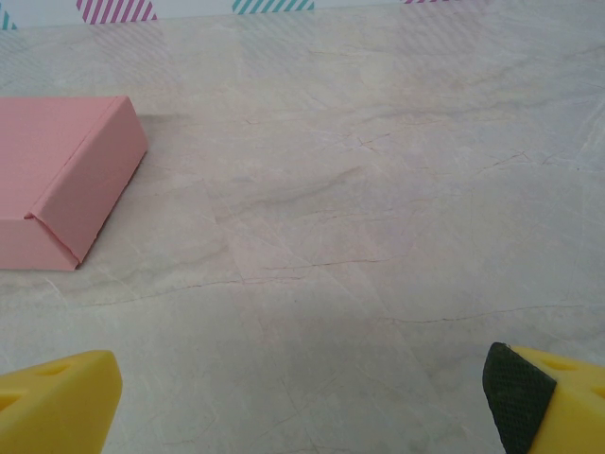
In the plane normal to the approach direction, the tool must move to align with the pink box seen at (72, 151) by 12.6cm to the left and 2.1cm up.
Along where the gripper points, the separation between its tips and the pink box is 13.1cm.
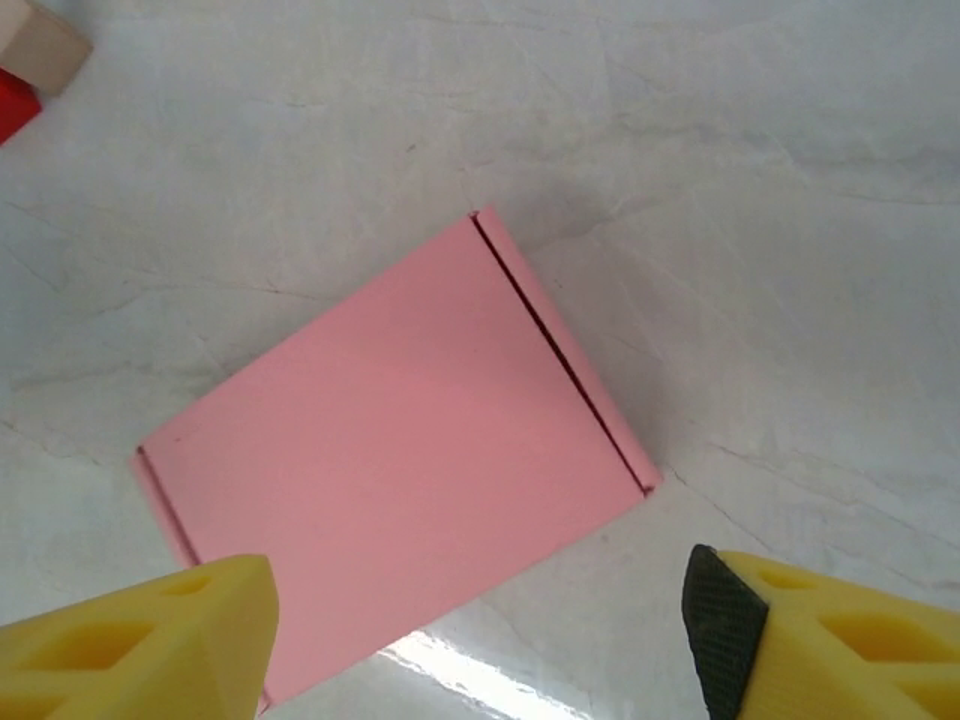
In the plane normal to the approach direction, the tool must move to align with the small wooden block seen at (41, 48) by 19.4cm to the left and 8.3cm up.
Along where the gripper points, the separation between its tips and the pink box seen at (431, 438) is 8.7cm.
